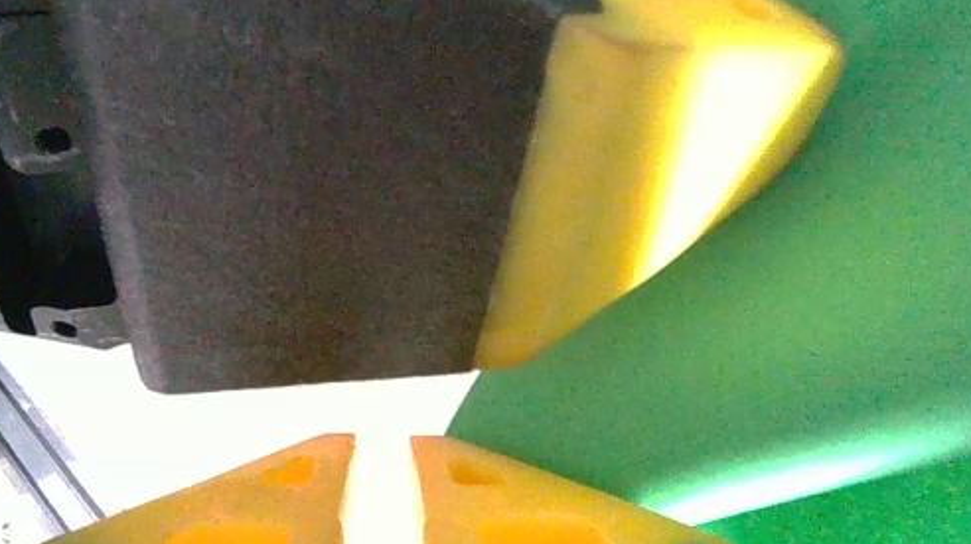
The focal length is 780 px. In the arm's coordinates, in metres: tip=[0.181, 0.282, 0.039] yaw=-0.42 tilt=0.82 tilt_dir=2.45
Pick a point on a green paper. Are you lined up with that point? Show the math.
Green paper: at (821, 347)
Going straight down, the gripper lands at: (530, 385)
Gap right in the image ≈ 0.039 m
Gap up in the image ≈ 0.023 m
Image right, in the arm's axes = (cos(yaw), sin(yaw)) = (cos(-0.42), sin(-0.42)) = (0.913, -0.408)
Image up, in the arm's axes = (-sin(yaw), cos(yaw)) = (0.408, 0.913)
Move = gap right × image right + gap up × image up = 0.039 × (0.913, -0.408) + 0.023 × (0.408, 0.913) = (0.045, 0.005) m
Goal = tip + move = (0.181, 0.282) + (0.045, 0.005) = (0.226, 0.287) m
Distance to move = √(0.045² + 0.005²) = 0.045 m
Lined up (within 0.02 m)? 0.045 ≥ 0.02, so no
